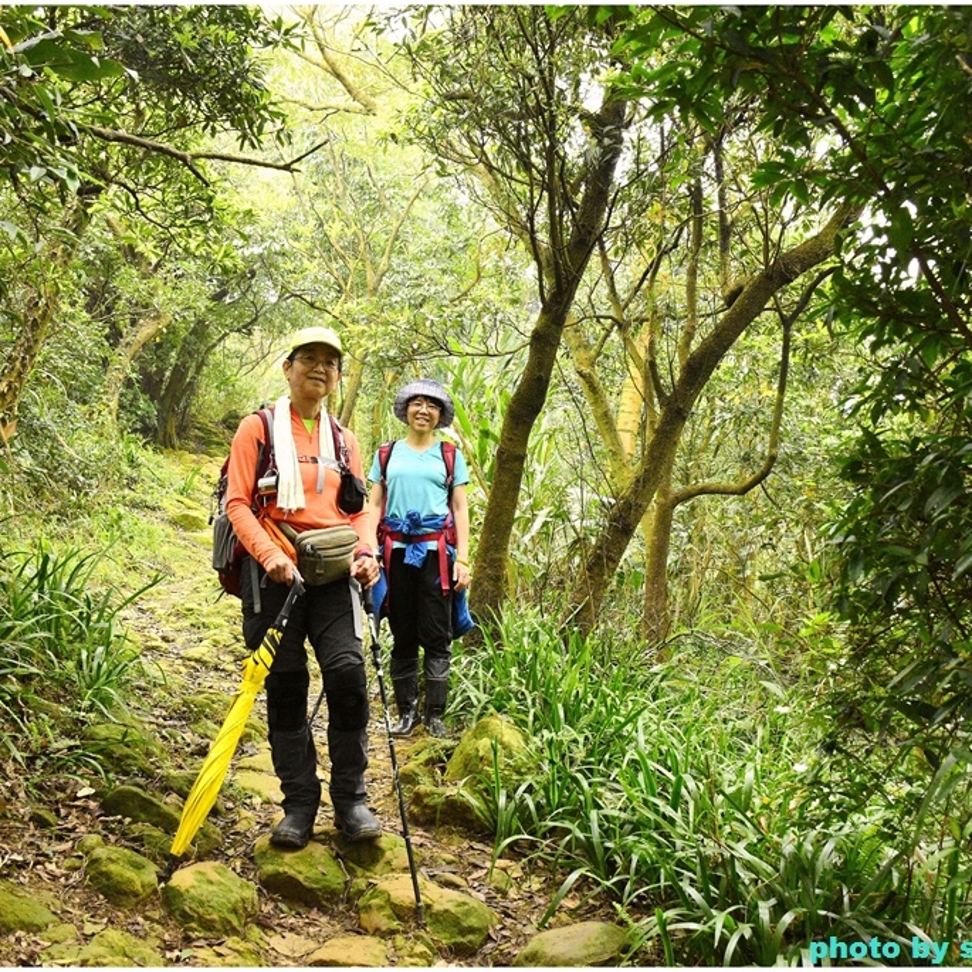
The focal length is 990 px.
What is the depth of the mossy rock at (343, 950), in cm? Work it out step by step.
Edge pixels: (305, 959), (390, 960)
Actual size ≈ 27.1 cm
Apparent size = √((390 - 305)² + (960 - 959)²) = 85 px
Distance from the camera = focal length × actual size / apparent size = 990 × 27.1 / 85 = 315.6 cm
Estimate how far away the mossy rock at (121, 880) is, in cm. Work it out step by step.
Edge pixels: (85, 875), (158, 875)
Actual size ≈ 24.4 cm
Apparent size = 158 - 85 = 73 px
Distance from the camera = focal length × actual size / apparent size = 990 × 24.4 / 73 = 330.9 cm
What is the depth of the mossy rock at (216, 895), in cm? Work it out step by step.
Edge pixels: (162, 899), (258, 899)
Actual size ≈ 31.7 cm
Apparent size = 258 - 162 = 96 px
Distance from the camera = focal length × actual size / apparent size = 990 × 31.7 / 96 = 326.9 cm
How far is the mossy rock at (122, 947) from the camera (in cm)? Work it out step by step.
Edge pixels: (79, 962), (165, 962)
Actual size ≈ 25.4 cm
Apparent size = 165 - 79 = 86 px
Distance from the camera = focal length × actual size / apparent size = 990 × 25.4 / 86 = 292.4 cm
